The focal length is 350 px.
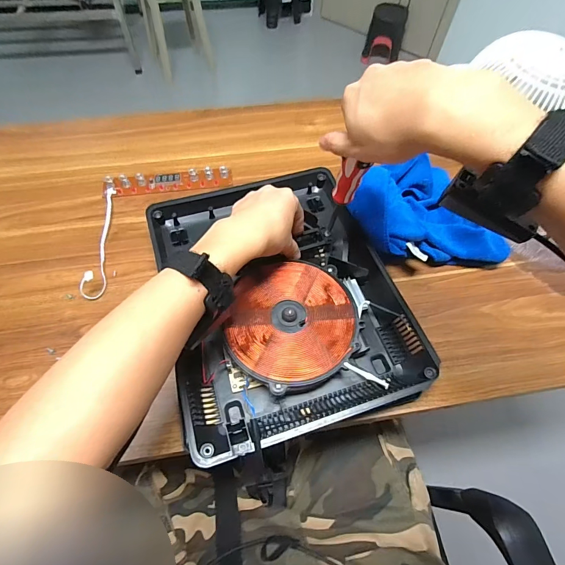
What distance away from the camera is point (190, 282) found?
0.909 ft

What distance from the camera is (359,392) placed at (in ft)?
1.301

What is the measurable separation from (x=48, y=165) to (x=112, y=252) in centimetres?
23.5

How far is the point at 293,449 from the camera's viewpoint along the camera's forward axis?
0.611 metres

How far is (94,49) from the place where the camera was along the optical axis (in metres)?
2.014

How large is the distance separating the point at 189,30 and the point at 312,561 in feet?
8.214

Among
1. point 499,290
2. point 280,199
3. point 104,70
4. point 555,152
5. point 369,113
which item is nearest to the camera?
point 555,152

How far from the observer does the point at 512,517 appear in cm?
43.1

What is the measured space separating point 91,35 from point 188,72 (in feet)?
1.752

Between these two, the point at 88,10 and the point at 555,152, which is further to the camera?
the point at 88,10

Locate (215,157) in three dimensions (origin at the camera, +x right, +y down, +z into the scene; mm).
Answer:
(-119, -221, 622)

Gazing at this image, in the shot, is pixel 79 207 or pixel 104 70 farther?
pixel 104 70

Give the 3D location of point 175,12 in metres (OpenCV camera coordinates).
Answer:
(-0.594, -1.493, 1.962)

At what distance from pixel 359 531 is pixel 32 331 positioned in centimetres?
50.7

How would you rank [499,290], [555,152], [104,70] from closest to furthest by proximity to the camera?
[555,152] → [499,290] → [104,70]

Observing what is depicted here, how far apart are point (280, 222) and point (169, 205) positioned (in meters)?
0.206

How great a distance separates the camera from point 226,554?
0.472m

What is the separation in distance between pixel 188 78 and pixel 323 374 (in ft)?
7.535

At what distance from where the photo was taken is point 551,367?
441mm

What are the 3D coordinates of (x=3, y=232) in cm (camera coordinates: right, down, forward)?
(-41.5, -7.4, 51.8)

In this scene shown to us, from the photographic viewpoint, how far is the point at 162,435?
1.290 feet

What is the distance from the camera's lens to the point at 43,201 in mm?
557

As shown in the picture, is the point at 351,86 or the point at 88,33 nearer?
the point at 351,86
